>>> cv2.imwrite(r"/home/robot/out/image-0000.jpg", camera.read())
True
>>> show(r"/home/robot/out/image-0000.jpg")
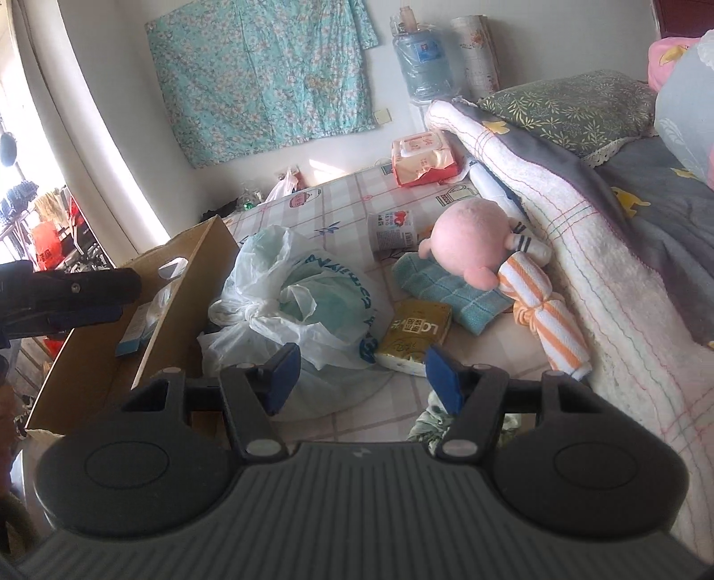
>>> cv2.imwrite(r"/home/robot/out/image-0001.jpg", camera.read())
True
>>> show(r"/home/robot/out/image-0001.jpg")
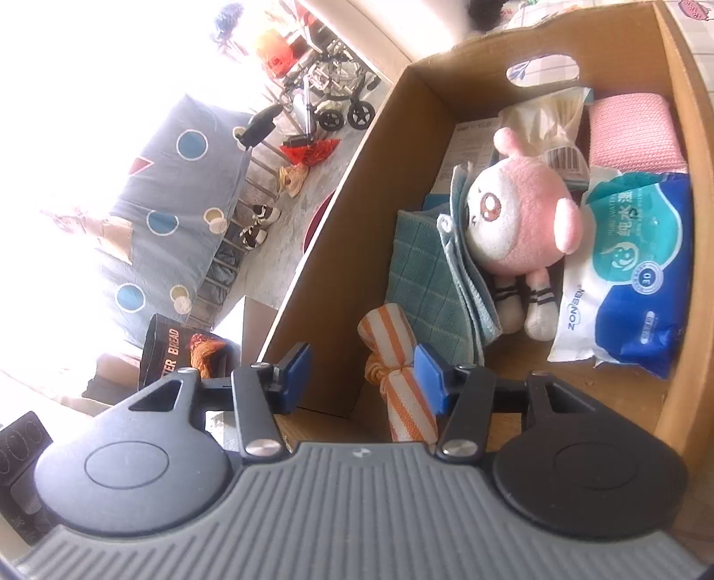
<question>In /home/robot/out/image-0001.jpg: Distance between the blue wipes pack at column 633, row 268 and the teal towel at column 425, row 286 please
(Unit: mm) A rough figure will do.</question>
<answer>187 millimetres</answer>
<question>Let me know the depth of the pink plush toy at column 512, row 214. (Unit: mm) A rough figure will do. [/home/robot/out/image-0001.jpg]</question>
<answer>198 millimetres</answer>
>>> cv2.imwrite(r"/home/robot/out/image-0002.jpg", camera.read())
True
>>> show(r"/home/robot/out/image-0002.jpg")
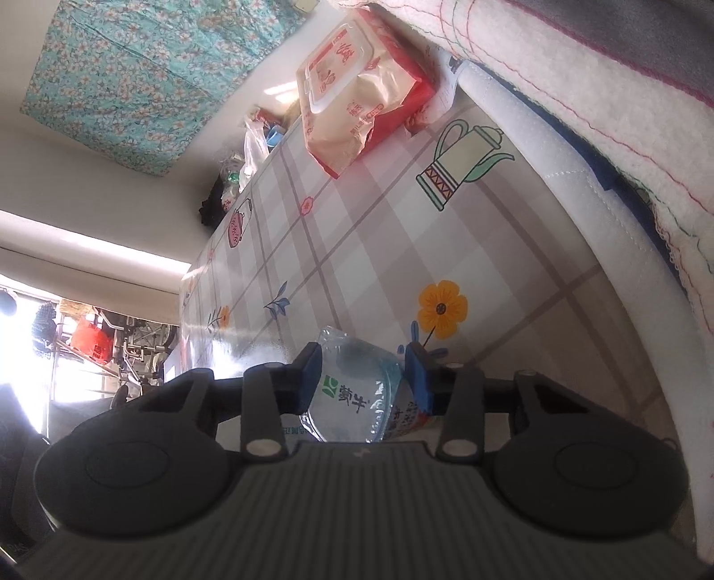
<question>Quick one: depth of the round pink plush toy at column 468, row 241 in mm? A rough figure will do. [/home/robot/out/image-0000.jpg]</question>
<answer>306 millimetres</answer>
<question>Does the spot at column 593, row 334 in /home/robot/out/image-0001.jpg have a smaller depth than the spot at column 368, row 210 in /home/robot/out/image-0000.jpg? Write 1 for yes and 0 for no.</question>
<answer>1</answer>
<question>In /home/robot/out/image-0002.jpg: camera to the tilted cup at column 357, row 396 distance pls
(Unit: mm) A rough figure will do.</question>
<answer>122 millimetres</answer>
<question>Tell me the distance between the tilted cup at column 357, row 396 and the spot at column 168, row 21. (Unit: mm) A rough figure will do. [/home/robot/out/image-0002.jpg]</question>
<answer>1732 millimetres</answer>
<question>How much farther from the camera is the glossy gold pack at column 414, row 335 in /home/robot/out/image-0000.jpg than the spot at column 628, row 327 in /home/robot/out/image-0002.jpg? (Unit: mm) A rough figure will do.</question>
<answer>183 millimetres</answer>
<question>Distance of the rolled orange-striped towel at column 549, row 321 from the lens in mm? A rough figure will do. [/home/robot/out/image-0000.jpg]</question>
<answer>239 millimetres</answer>
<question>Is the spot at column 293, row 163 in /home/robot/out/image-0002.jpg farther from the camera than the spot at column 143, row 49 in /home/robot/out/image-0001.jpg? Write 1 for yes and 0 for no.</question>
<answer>0</answer>
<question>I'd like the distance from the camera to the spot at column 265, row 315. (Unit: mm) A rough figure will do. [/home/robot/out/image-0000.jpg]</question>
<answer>295 millimetres</answer>
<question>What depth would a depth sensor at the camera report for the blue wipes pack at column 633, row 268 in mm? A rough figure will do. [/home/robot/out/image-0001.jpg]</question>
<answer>153 millimetres</answer>
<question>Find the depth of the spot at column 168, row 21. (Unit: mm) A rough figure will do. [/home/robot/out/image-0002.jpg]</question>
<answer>1018 millimetres</answer>
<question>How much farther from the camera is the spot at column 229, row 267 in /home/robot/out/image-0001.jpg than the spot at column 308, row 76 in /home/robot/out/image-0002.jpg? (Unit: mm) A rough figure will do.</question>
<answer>2005 millimetres</answer>
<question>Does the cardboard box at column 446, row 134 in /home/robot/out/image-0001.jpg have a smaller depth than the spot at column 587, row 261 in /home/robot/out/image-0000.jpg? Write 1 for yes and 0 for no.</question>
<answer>0</answer>
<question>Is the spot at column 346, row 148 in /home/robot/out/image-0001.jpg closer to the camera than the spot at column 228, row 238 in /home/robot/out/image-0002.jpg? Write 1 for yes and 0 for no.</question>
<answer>0</answer>
